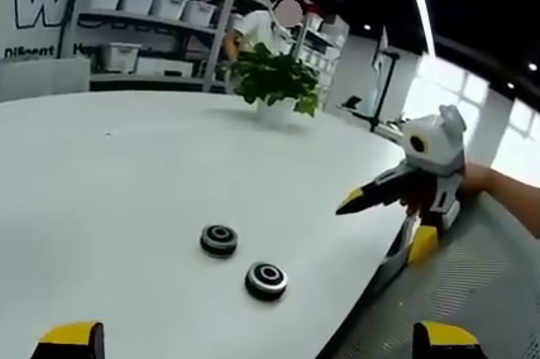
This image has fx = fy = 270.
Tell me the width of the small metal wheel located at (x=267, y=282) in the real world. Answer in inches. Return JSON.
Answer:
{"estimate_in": 1.6}
